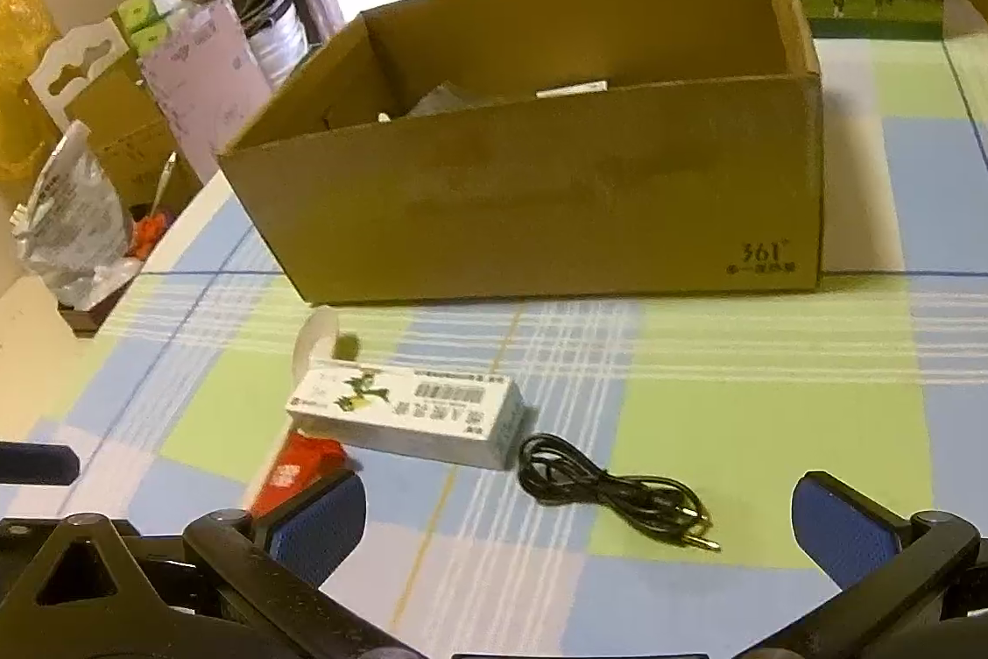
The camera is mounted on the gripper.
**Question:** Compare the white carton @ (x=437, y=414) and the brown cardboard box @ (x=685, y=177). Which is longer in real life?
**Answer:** brown cardboard box

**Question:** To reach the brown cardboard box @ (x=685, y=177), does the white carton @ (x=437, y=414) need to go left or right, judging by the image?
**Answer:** right

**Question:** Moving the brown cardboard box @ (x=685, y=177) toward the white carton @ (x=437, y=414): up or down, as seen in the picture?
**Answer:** down

